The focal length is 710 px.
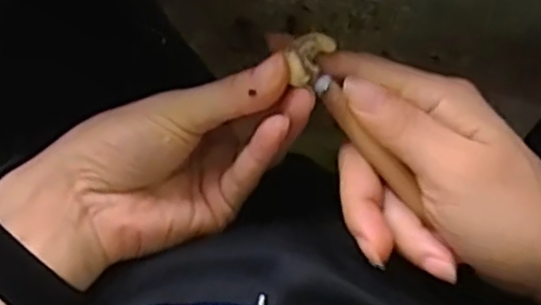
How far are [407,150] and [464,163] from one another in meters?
0.02

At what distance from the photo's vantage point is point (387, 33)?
2.451 feet

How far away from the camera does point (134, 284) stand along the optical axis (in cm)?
32.0

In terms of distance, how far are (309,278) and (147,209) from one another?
7.8 cm

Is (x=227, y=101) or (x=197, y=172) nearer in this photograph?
(x=227, y=101)

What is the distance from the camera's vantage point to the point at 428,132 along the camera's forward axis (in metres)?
0.29

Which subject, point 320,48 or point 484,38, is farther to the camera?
point 484,38

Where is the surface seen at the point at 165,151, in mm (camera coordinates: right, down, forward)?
(-46, 0, 315)

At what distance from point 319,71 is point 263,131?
36mm

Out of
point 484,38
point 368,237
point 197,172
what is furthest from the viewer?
point 484,38

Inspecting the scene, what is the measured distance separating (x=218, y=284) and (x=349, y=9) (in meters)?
0.50

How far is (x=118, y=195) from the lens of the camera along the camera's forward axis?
314 mm

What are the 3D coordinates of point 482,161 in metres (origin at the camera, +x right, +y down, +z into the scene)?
(0.084, 0.004, 0.279)

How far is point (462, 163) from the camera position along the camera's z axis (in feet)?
0.92

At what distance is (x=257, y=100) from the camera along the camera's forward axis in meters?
0.31

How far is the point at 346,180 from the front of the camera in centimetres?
31.4

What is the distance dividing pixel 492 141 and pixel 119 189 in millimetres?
159

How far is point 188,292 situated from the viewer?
315 mm

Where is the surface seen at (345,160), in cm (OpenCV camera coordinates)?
(3.3, 0.3, 31.7)

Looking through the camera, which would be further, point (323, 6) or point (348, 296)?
point (323, 6)

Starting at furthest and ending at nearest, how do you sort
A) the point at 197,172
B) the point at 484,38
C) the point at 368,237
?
1. the point at 484,38
2. the point at 197,172
3. the point at 368,237

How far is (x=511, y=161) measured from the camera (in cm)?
27.9

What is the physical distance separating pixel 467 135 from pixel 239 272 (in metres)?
0.11
